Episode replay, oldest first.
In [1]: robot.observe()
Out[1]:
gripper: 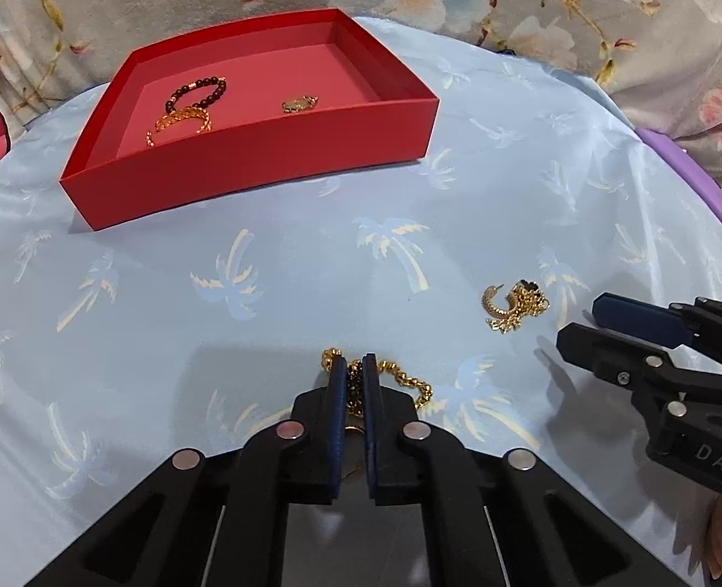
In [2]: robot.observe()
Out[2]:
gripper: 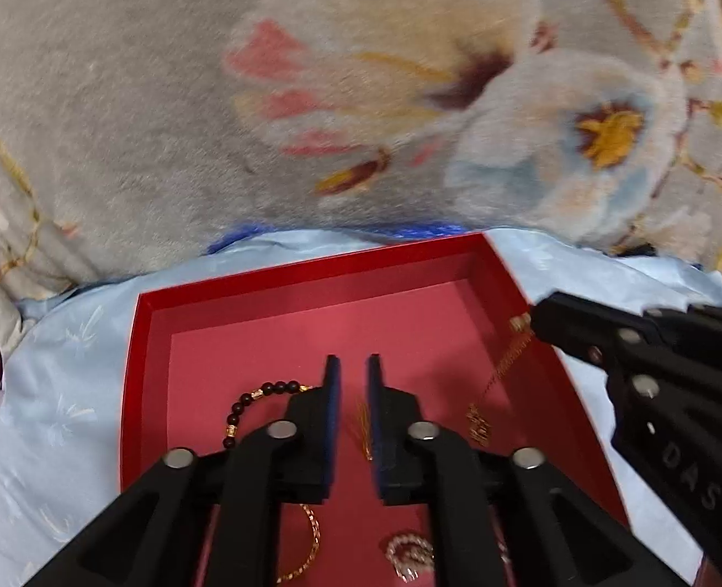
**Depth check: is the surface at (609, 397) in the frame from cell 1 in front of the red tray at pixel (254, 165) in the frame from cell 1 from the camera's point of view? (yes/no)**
Yes

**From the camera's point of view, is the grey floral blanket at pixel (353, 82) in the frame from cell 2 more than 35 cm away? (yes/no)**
No

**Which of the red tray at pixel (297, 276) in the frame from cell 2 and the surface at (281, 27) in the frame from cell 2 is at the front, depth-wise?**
surface at (281, 27) in the frame from cell 2

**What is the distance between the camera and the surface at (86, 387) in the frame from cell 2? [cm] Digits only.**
19.3

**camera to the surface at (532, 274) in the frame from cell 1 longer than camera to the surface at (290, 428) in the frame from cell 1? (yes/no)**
Yes

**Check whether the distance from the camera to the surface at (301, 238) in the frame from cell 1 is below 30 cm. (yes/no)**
Yes

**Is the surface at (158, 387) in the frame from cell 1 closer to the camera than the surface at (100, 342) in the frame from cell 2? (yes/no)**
Yes

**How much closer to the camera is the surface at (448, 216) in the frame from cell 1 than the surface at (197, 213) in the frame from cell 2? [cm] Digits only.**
4.2

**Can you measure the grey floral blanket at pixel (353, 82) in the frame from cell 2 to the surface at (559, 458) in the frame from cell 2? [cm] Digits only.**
25.1

